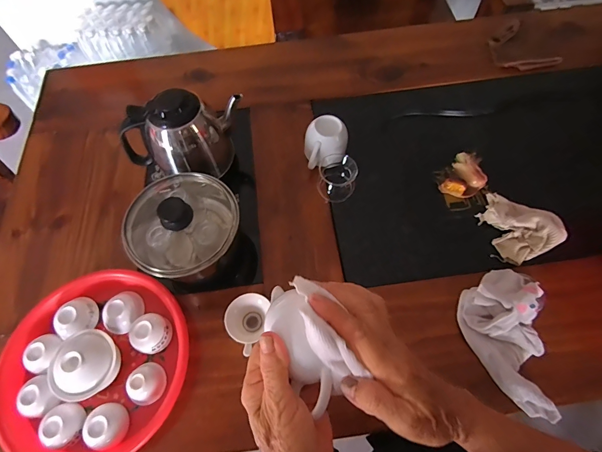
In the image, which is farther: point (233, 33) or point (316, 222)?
point (233, 33)

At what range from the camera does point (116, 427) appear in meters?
0.45

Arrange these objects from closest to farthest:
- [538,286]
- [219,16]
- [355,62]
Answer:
[538,286] < [355,62] < [219,16]

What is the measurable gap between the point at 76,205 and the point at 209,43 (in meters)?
1.28

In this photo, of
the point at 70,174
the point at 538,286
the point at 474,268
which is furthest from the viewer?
the point at 70,174

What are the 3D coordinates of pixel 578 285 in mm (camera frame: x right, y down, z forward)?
(412, 88, 517)

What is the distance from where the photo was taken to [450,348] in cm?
48.8

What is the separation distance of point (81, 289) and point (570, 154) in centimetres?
88.3

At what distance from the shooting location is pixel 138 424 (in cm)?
46.2

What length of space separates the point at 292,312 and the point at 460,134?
57.1 centimetres

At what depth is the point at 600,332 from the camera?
49.6cm

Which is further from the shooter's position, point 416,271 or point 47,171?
point 47,171

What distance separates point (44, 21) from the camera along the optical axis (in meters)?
1.63

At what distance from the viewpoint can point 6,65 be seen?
62.84 inches

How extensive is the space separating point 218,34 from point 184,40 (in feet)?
0.66

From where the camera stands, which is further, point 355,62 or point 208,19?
point 208,19

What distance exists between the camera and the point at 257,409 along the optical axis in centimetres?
26.3

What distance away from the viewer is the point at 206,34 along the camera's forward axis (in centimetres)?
158.0

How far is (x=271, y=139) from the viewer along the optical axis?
2.161 feet

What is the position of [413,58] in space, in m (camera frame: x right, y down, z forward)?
(0.229, -0.342, 0.711)

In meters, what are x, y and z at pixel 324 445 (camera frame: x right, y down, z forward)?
(0.018, 0.169, 0.268)

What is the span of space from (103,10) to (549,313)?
187.3cm

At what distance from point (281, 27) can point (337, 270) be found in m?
0.70
